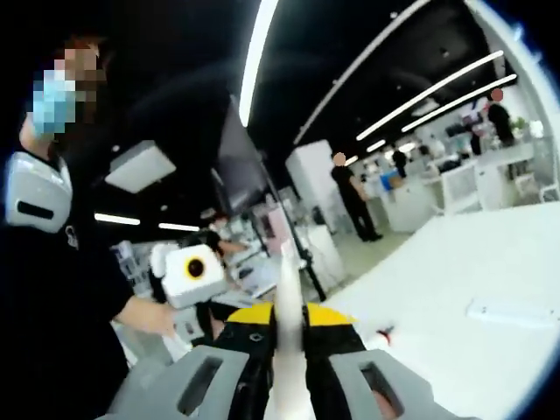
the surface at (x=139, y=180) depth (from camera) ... 217.0 cm
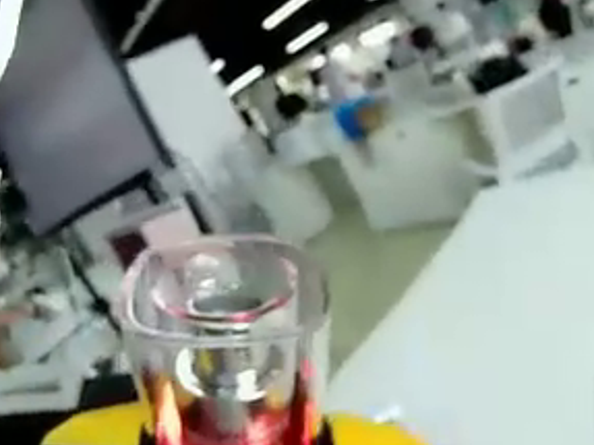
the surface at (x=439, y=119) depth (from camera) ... 255.2 cm
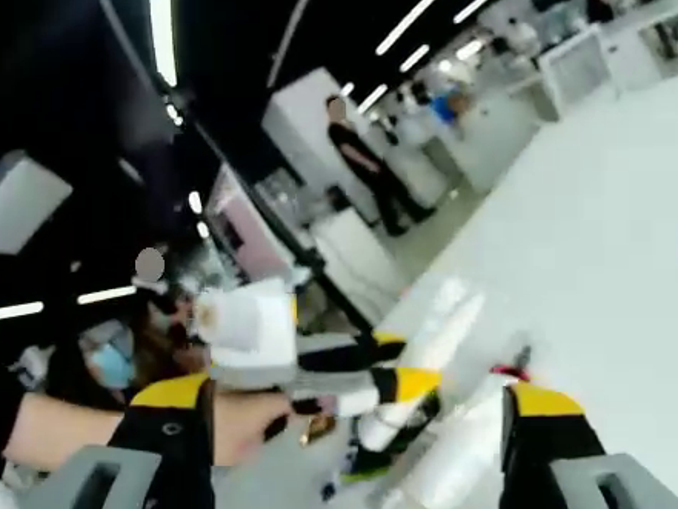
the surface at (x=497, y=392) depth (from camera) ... 21.4 cm
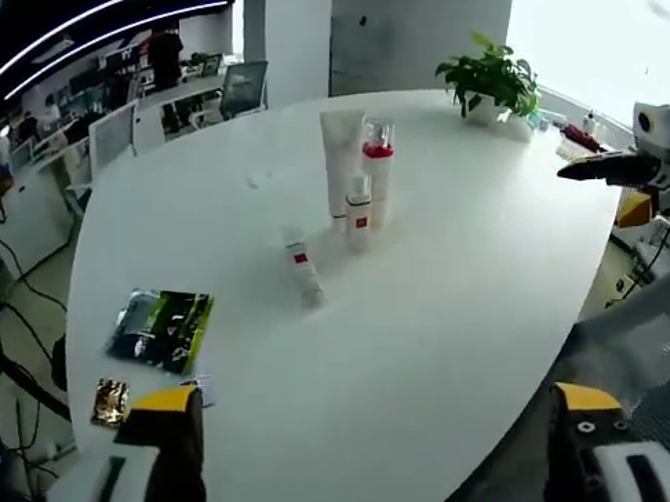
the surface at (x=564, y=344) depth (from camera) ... 28.3 cm
